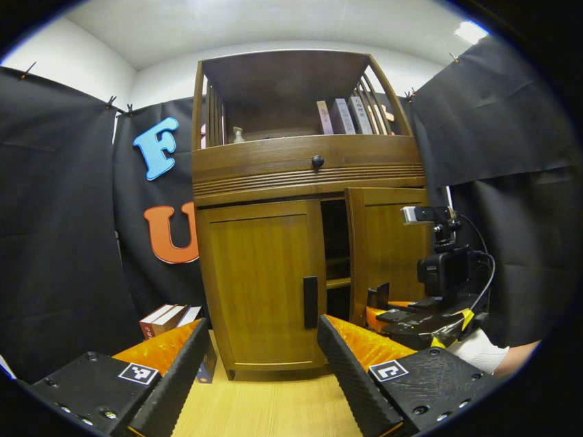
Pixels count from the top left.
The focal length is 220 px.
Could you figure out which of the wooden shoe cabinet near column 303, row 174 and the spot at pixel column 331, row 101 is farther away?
spot at pixel column 331, row 101

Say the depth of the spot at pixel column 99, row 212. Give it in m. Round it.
0.65

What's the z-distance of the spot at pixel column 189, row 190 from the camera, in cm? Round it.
87

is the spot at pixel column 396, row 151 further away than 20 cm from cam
yes

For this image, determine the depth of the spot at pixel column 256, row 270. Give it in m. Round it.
0.44

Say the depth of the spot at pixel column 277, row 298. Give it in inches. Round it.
17

